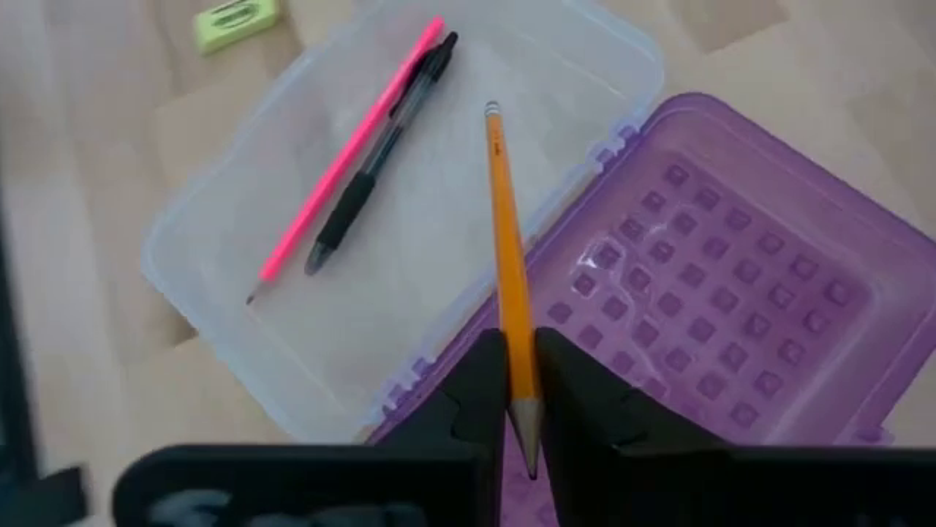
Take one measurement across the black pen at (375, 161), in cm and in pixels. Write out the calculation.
Actual size ~ 14.2 cm
Opposite edges: (308, 274), (453, 32)
Size in the image = sqrt((453 - 308)**2 + (274 - 32)**2) = 282 px
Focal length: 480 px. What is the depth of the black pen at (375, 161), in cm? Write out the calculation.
Depth = focal length * actual size / size in the image = 480 * 14.2 / 282 = 24.2 cm
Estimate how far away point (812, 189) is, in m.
0.21
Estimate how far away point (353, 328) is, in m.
0.22
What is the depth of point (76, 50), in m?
0.27
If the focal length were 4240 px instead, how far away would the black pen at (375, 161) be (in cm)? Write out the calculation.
Depth = focal length * actual size / size in the image = 4240 * 14.2 / 282 = 213.5 cm
